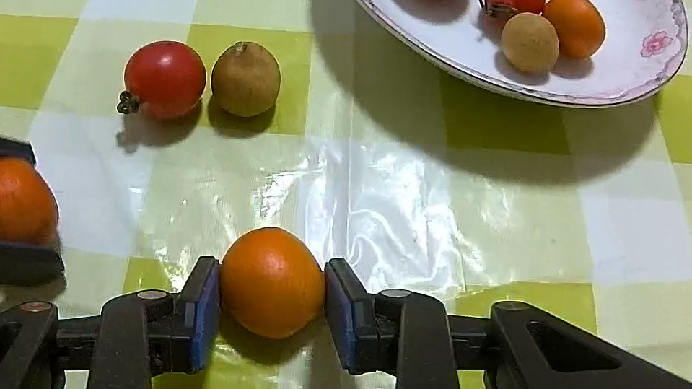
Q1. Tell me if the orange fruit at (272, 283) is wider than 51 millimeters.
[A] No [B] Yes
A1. A

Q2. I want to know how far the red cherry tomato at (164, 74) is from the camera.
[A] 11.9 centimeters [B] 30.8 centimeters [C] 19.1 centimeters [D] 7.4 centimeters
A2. C

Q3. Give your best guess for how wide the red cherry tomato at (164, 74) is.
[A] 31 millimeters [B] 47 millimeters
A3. A

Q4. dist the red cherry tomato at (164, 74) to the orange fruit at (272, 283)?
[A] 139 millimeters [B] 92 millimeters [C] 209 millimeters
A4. B

